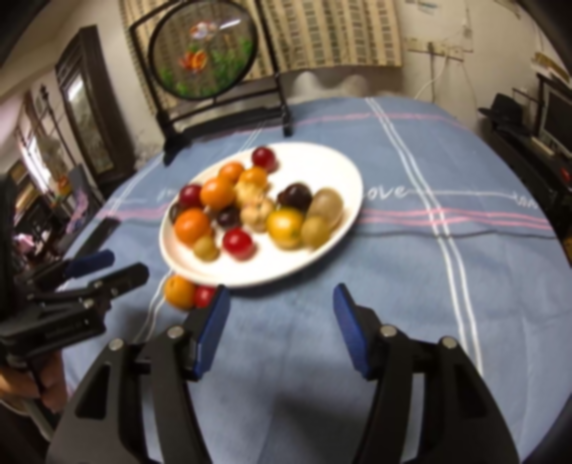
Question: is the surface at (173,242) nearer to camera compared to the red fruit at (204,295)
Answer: no

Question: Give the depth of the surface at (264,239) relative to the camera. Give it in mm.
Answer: 240 millimetres

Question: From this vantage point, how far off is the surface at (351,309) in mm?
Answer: 90 millimetres

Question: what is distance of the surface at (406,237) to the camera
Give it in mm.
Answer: 196 millimetres

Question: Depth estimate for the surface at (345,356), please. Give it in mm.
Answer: 141 millimetres

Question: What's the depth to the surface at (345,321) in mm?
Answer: 94 millimetres

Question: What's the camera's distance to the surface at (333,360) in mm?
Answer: 141 millimetres

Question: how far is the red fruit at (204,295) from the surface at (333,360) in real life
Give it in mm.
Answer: 121 millimetres

